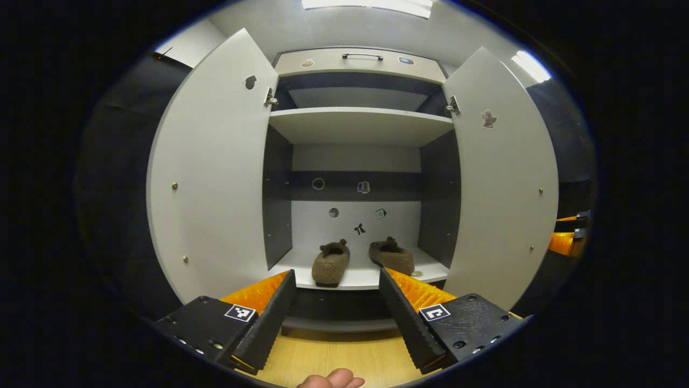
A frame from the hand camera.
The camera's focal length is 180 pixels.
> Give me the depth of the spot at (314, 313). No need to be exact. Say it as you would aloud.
Four hundred twenty-two millimetres
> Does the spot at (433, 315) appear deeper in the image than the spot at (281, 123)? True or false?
False
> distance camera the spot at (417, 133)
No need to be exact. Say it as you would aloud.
Four hundred fifty-six millimetres
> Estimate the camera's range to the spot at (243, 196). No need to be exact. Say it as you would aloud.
Two hundred eighty-two millimetres
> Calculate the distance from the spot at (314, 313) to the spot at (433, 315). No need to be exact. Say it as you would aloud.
Five hundred nineteen millimetres
